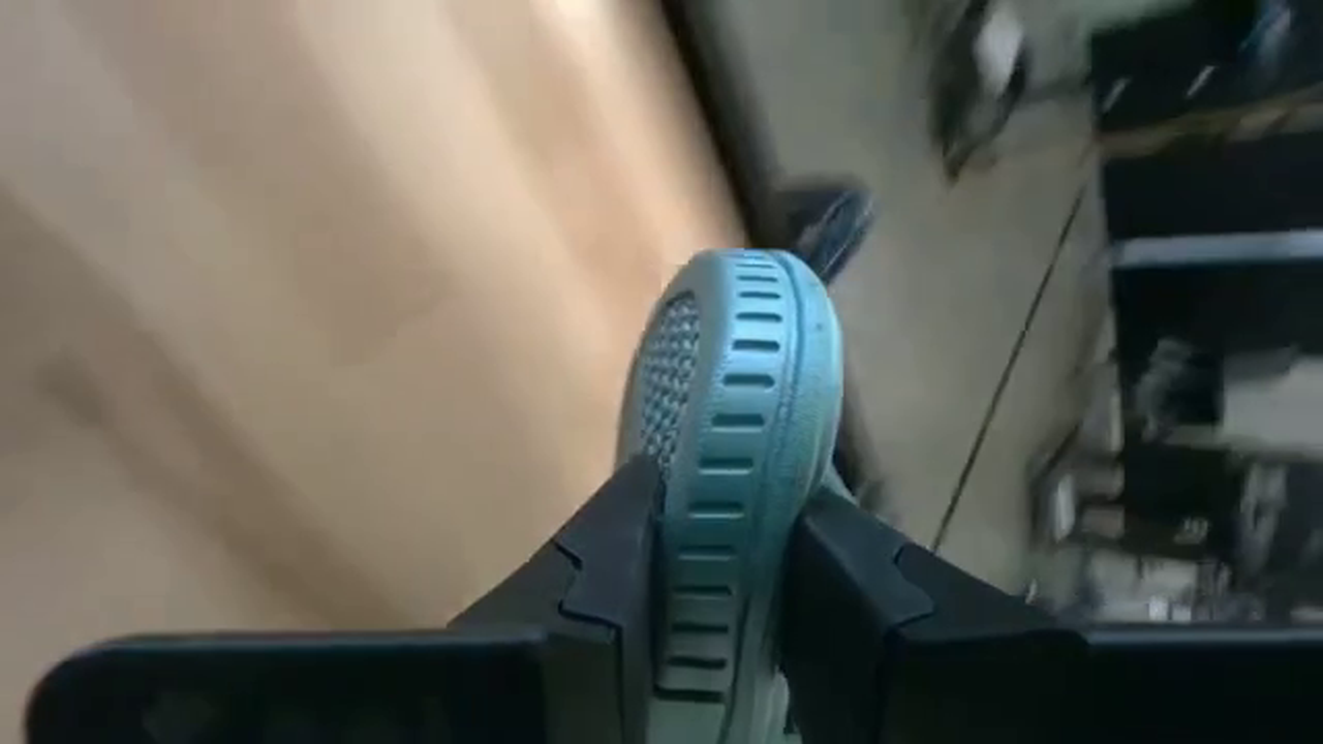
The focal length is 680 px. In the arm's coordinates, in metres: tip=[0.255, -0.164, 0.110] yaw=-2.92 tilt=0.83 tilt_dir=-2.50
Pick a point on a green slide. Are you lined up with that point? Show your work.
Green slide: pixel (728, 414)
Going straight down, the gripper lands at: (396, 417)
Gap right in the image ≈ -0.018 m (as if seen from straight overhead; perspective puts the point's pixel right of the landing spot)
Gap up in the image ≈ 0.014 m
Image right, in the arm's axes = (cos(yaw), sin(yaw)) = (cos(-2.92), sin(-2.92)) = (-0.976, -0.220)
Image up, in the arm's axes = (-sin(yaw), cos(yaw)) = (0.220, -0.976)
Move = gap right × image right + gap up × image up = -0.018 × (-0.976, -0.220) + 0.014 × (0.220, -0.976) = (0.021, -0.010) m
Goal = tip + move = (0.255, -0.164) + (0.021, -0.010) = (0.276, -0.174) m
Length of the move = √(0.021² + (-0.010)²) = 0.023 m
Lined up (within 0.02 m)? 0.023 ≥ 0.02, so no
